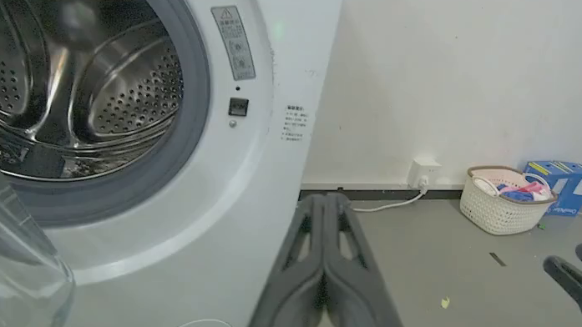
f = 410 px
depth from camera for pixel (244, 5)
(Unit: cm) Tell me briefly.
Estimated at 44 cm.
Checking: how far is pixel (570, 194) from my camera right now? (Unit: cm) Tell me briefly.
It's about 143 cm away.
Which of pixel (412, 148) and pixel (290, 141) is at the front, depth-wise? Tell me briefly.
Pixel (290, 141) is nearer the lens.
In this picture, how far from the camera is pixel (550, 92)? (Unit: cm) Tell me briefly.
Close to 131 cm.
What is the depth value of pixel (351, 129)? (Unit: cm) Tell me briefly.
Roughly 118 cm from the viewpoint.
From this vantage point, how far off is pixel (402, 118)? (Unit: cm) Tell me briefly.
It's about 121 cm away.
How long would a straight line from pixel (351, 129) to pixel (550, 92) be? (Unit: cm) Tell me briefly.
They're about 74 cm apart.
